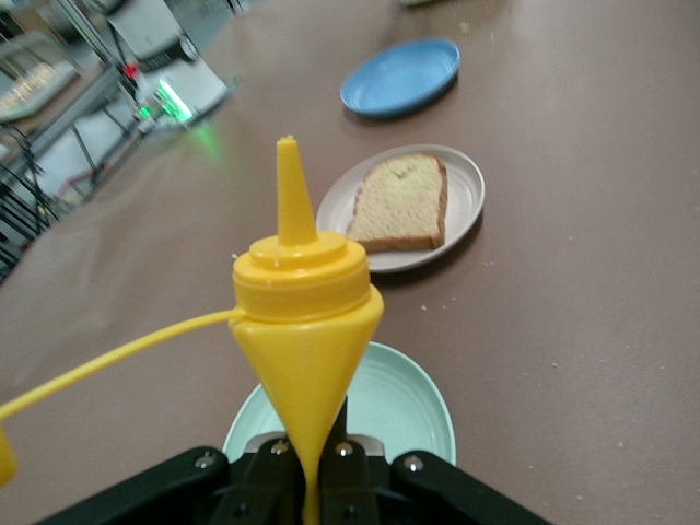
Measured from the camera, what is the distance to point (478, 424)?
327 millimetres

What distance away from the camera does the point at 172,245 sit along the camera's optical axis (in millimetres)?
648

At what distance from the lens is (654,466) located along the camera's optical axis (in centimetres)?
27.3

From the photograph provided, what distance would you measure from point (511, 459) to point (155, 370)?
394 mm

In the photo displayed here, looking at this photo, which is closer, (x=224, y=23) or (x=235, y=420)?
(x=235, y=420)

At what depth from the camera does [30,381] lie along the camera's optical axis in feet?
1.847

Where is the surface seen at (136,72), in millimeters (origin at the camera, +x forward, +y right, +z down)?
(908, -469, -415)

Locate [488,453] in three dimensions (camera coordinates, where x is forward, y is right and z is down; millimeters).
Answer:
(312, 101, 140)

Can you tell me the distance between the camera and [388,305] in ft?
1.414

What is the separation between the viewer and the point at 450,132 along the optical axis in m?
0.579

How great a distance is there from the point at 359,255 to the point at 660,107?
0.524 m

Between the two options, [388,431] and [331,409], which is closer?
[331,409]

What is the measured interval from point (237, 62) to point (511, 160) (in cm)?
87.0

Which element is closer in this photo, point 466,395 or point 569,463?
point 569,463

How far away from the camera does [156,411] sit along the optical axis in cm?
45.2

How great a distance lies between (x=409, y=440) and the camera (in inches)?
13.06

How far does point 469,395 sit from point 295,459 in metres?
0.260

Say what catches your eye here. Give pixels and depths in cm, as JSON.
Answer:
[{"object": "yellow squeeze bottle", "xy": [303, 329], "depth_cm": 10.7}]
